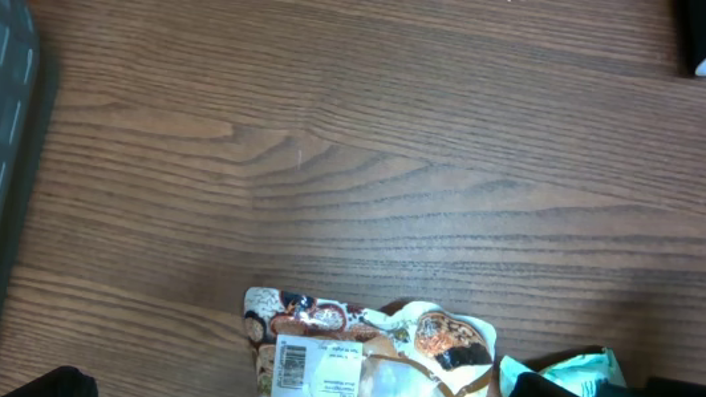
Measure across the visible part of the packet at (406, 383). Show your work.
Actual size ≈ 13.7 cm
Endpoints: (258, 383), (489, 383)
Size in the image = 489 - 258 = 231 px
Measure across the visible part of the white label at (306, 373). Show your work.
Actual size ≈ 4.8 cm
Endpoints: (273, 370), (359, 379)
Size in the image = √((359 - 273)² + (379 - 370)²) = 86 px
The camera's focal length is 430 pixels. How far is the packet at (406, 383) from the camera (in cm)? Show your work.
Distance = focal length × actual size / size in the image = 430 × 13.7 / 231 = 25.5 cm
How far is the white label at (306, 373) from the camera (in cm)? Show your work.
Distance = focal length × actual size / size in the image = 430 × 4.8 / 86 = 24.0 cm
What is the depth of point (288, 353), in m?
0.244
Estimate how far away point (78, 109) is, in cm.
29.0
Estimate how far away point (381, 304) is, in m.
0.272
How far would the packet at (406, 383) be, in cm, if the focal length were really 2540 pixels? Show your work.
Distance = focal length × actual size / size in the image = 2540 × 13.7 / 231 = 150.6 cm
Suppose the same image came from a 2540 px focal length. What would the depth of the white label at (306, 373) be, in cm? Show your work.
Distance = focal length × actual size / size in the image = 2540 × 4.8 / 86 = 141.8 cm
